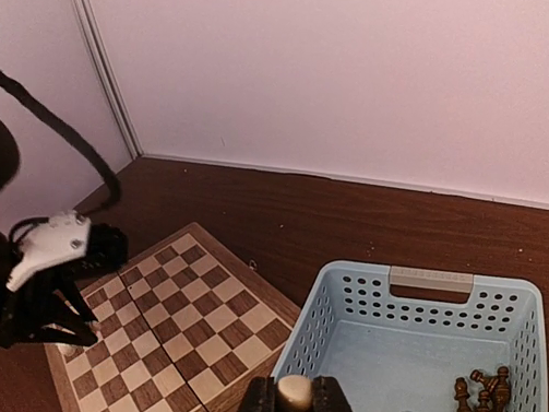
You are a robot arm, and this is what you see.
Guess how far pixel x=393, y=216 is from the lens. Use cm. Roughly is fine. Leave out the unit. 51
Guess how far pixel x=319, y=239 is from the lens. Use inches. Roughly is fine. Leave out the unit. 20
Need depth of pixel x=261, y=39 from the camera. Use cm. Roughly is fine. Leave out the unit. 57
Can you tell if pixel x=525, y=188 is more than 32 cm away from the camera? Yes
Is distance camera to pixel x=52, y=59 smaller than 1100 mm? Yes
